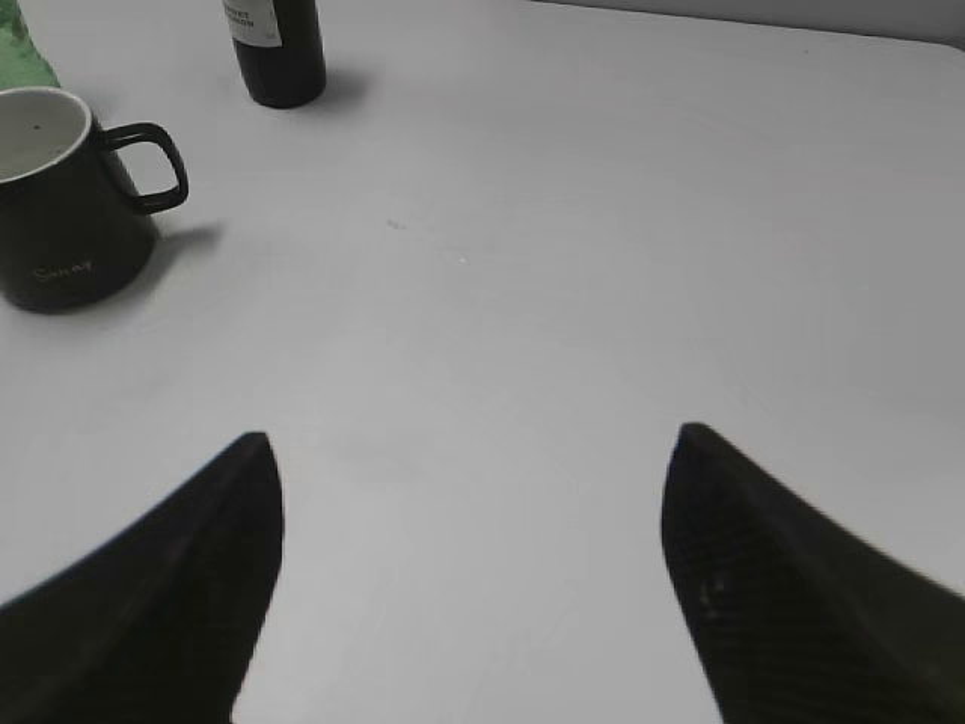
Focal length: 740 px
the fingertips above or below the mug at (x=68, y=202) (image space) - below
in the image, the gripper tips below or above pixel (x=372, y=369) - below
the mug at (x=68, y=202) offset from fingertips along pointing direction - 10.3 in
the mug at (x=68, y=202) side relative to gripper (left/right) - left
